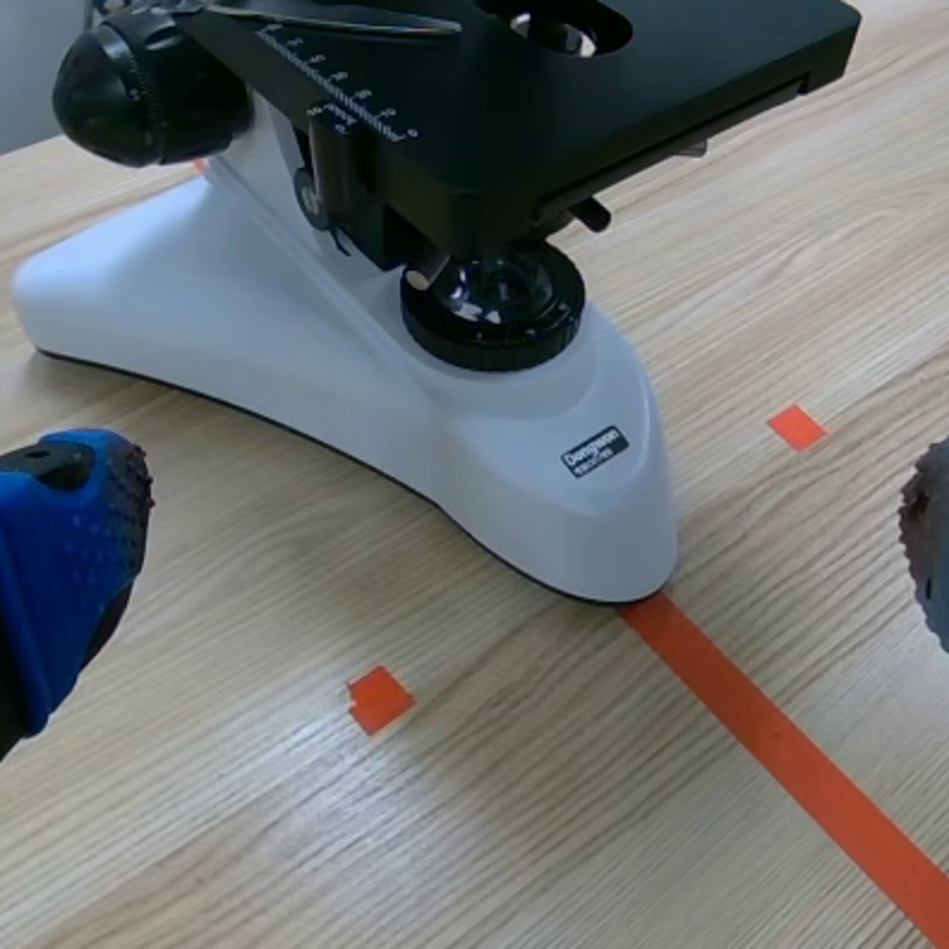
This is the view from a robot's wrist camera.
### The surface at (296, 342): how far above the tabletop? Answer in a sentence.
The surface at (296, 342) is 2.1 inches above the tabletop.

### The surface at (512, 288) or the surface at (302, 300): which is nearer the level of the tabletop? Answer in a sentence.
Of the surface at (512, 288) and the surface at (302, 300), the surface at (302, 300) is lower.

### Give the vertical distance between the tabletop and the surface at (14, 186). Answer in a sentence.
Relative to the tabletop, the height of the surface at (14, 186) is 0.0 inches.

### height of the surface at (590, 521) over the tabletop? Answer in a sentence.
Measured up from the tabletop, the surface at (590, 521) is at 1.7 inches.

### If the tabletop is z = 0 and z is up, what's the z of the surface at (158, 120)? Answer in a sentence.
Measured up from the tabletop, the surface at (158, 120) is at 5.0 inches.

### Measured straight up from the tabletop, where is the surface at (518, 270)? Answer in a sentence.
Measured up from the tabletop, the surface at (518, 270) is at 3.5 inches.

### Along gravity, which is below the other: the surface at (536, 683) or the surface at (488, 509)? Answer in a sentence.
Of the surface at (536, 683) and the surface at (488, 509), the surface at (536, 683) is lower.

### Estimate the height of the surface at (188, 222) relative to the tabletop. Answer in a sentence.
Measured up from the tabletop, the surface at (188, 222) is at 2.2 inches.

